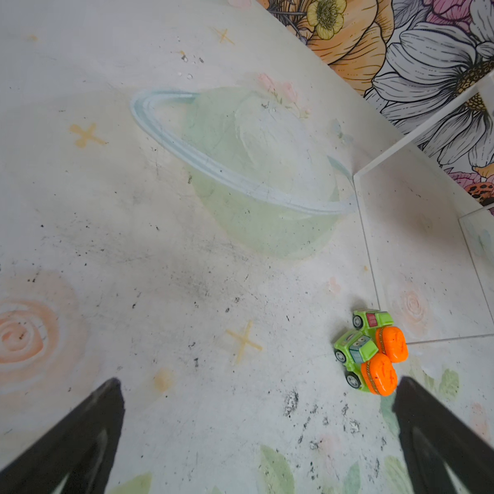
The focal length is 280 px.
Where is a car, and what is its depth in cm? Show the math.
Position in the image: (371, 376)
Edges: (347, 382), (380, 352)
Size in the image = sqrt((380 - 347)^2 + (382 - 352)^2) = 45 px
Actual size: about 4.0 cm
Distance from the camera = focal length * actual size / size in the image = 280 * 4.0 / 45 = 24.9 cm
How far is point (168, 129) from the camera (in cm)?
24.4
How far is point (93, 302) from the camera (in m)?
0.171
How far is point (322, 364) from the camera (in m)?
0.244
